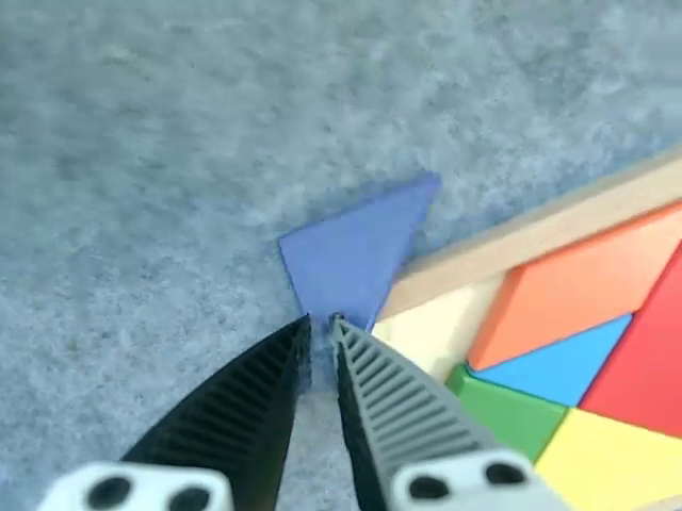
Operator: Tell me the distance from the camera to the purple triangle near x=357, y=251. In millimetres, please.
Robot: 129 mm
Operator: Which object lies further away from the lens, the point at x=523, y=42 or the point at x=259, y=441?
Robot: the point at x=523, y=42
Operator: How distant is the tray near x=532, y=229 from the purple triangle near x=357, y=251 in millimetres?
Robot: 46 mm
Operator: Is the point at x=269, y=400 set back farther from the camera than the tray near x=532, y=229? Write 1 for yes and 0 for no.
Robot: 0
